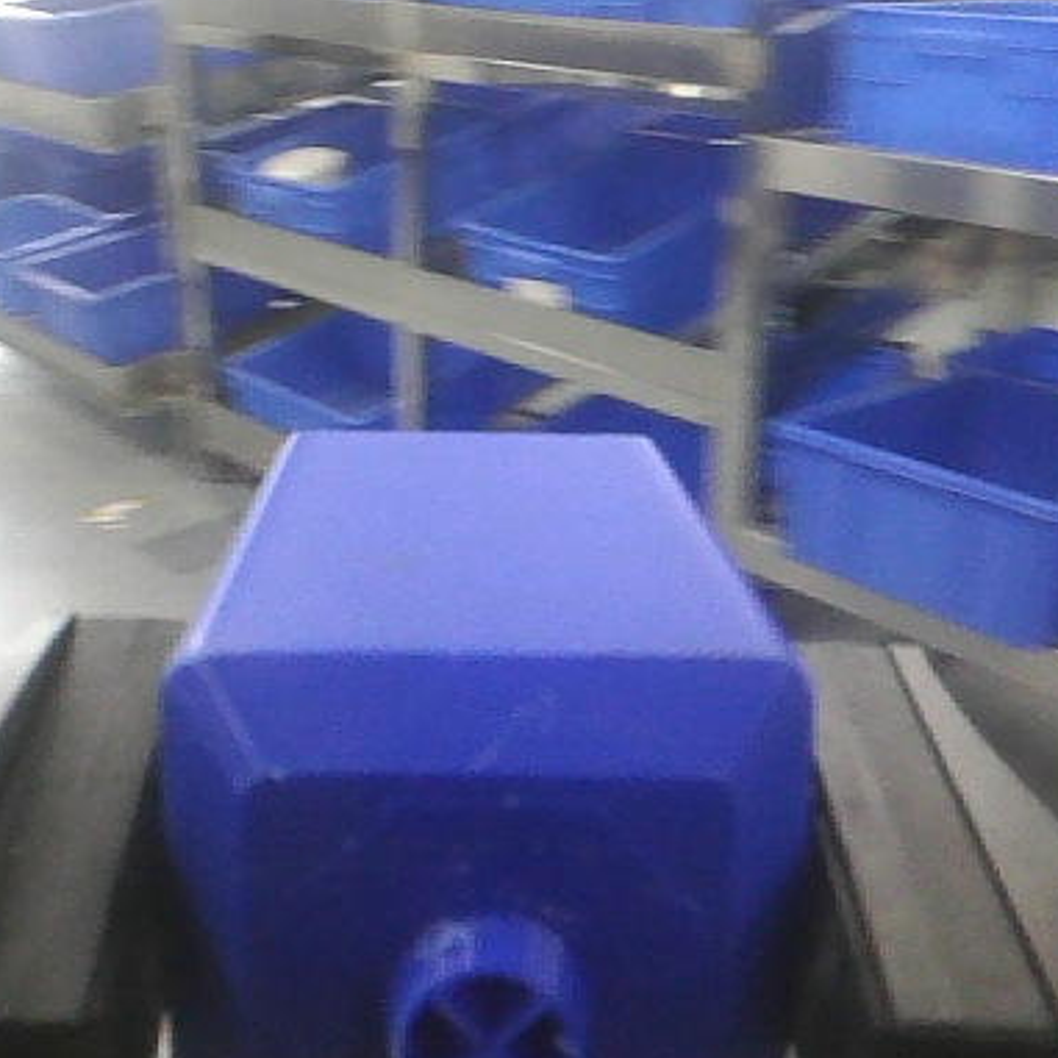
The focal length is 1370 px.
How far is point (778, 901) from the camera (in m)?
0.088
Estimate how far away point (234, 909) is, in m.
0.084
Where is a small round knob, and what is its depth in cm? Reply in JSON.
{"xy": [481, 1026], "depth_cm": 8.2}
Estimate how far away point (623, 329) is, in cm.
194.5
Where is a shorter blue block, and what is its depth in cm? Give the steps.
Location: (476, 712)
Edge pixels: (165, 794), (812, 794)
Span in the image = 812 - 165 = 647 px
True span ~ 4.2 cm
Distance from the camera = focal length * true span / span in the image = 1370 * 4.2 / 647 = 8.9 cm
